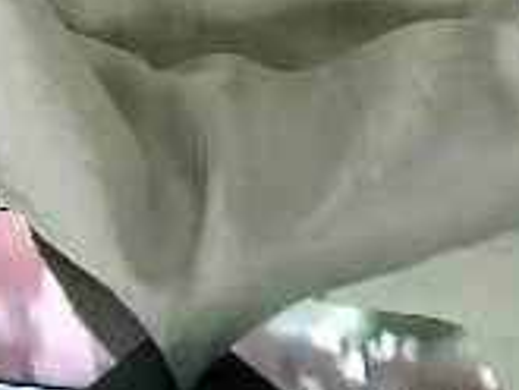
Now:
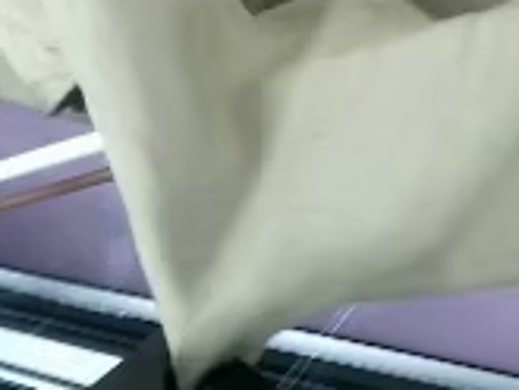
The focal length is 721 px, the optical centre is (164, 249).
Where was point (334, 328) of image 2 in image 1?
out of view
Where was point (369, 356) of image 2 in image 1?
out of view
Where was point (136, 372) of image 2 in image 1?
on the gripper
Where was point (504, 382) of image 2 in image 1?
out of view
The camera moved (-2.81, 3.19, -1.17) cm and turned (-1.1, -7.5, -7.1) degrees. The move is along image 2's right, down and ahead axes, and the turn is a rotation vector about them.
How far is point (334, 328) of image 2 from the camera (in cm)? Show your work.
Same point in image 1: out of view, so can't triangulate
Depth ~ 38.4 cm
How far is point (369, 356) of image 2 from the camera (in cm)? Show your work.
Same point in image 1: out of view, so can't triangulate
Depth ~ 37.9 cm
